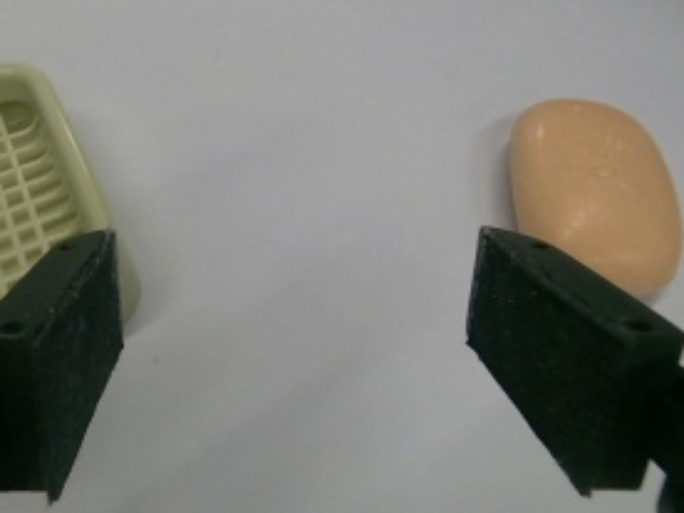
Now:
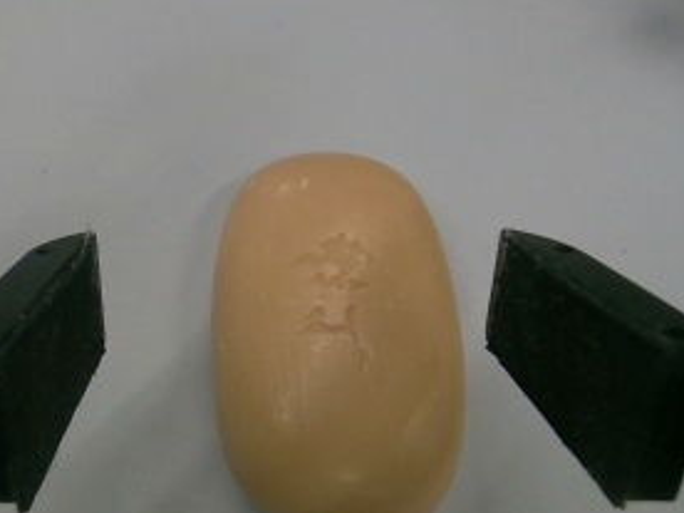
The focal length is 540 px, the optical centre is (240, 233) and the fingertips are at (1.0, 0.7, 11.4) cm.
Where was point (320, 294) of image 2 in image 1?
[596, 160]
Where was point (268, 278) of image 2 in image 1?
[560, 150]
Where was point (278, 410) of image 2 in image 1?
[577, 217]
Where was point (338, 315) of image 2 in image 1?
[609, 173]
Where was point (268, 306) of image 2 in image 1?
[562, 163]
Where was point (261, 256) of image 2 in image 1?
[552, 140]
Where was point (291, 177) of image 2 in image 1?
[565, 103]
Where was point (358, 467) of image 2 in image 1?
[628, 251]
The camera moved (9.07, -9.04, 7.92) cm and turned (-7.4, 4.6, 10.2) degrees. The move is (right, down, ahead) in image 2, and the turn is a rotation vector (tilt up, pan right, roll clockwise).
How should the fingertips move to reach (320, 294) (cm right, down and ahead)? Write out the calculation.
Match in image 1: (596, 160)
Lens distortion: small
With the camera's turn undone = (596, 160) rotated by (7.4, -4.6, -10.2) degrees = (523, 35)
Shift in y = 35 − 294 = -259 px
Pixels from centre = 35 − 233 = -198 px
Depth = (focal length × move down − pixels from centre × move ahead) / shift = (540 × (-9.04) − (-198) × 7.92) / (-259) = (-4881.6 − (-1568.16)) / (-259) = -3313.44 / (-259) = 12.8 cm
Right of the camera = (x − centre x) × depth / focal length = (320 − 240) × 12.8 / 540 = 1.9 cm
Down from the camera = (y − centre y) × depth / focal length = (294 − 233) × 12.8 / 540 = 1.4 cm
From the fingertips = (right, down, depth) − fingertips = (1.9, 1.4, 12.8) − (1.0, 0.7, 11.4) = (0.9, 0.7, 1.4) cm
Is that point where the fingertips would close? maybe
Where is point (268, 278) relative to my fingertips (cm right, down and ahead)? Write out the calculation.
Match in image 1: (560, 150)
Lens distortion: small
With the camera's turn undone = (560, 150) rotated by (7.4, -4.6, -10.2) degrees = (489, 30)
Shift in y = 30 − 278 = -248 px
Pixels from centre = 30 − 233 = -203 px
Depth = (focal length × move down − pixels from centre × move ahead) / shift = (540 × (-9.04) − (-203) × 7.92) / (-248) = (-4881.6 − (-1607.76)) / (-248) = -3273.84 / (-248) = 13.2 cm
Right of the camera = (x − centre x) × depth / focal length = (268 − 240) × 13.2 / 540 = 0.7 cm
Down from the camera = (y − centre y) × depth / focal length = (278 − 233) × 13.2 / 540 = 1.1 cm
From the fingertips = (right, down, depth) − fingertips = (0.7, 1.1, 13.2) − (1.0, 0.7, 11.4) = (-0.3, 0.4, 1.8) cm
Is that point where the fingertips would close? no
